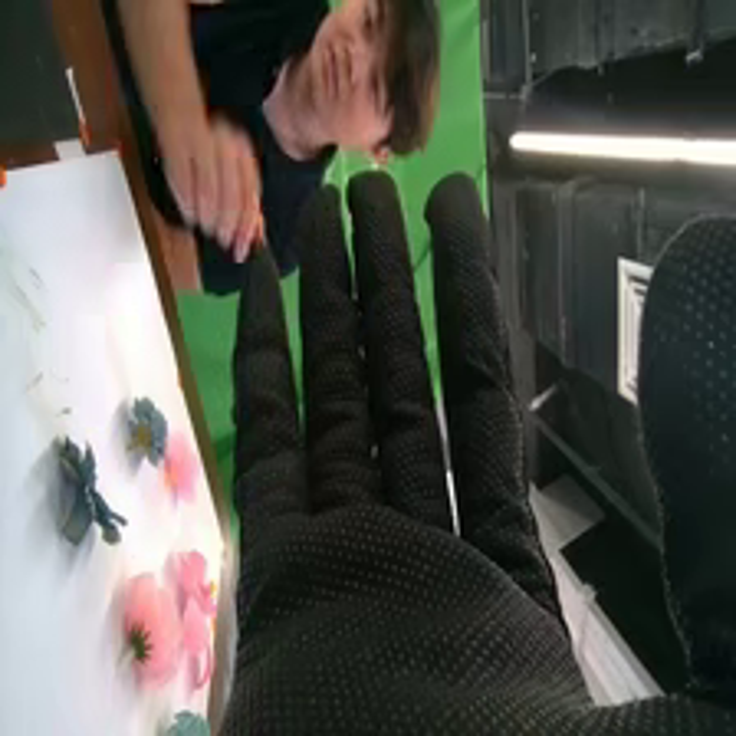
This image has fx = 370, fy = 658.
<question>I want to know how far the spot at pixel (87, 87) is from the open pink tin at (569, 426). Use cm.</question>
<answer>not in this picture</answer>
<question>Find the distance between the fuller pink blossom and the camera. Use cm.</question>
<answer>25.6 centimetres</answer>
